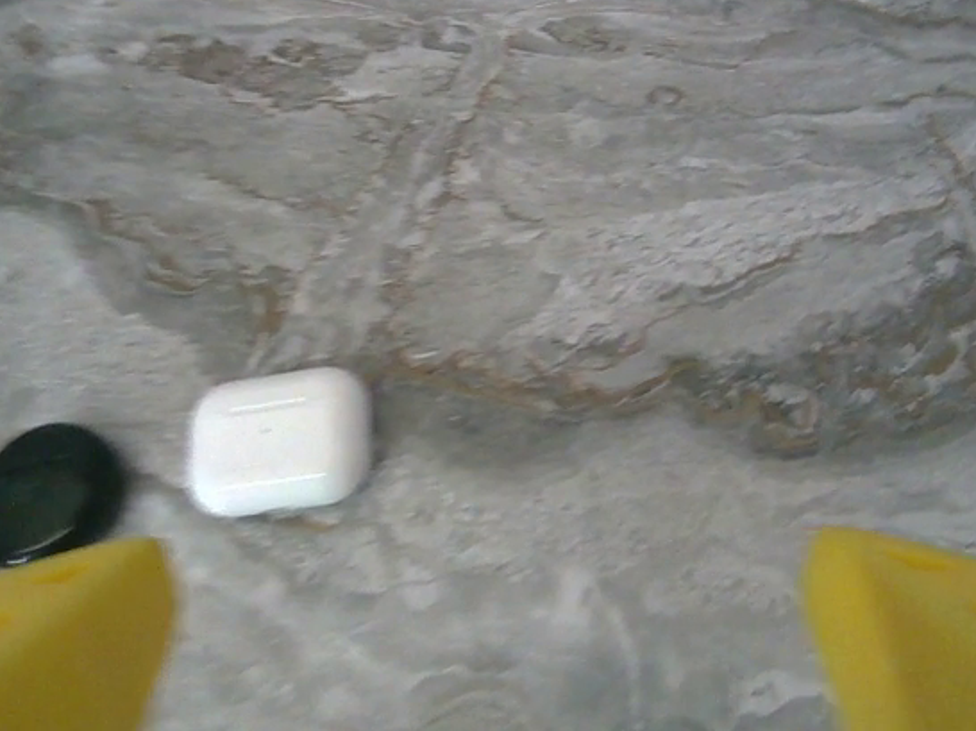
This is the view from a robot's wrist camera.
What is the lateral distance, with direction, from the gripper tips to the glossy black round disc? (Unit: cm)
Answer:
Just about 14.0 centimetres to the left.
What advance is still needed to bring the fingertips level with the glossy black round disc? (Unit: cm)
Answer:
10.9 centimetres or so.
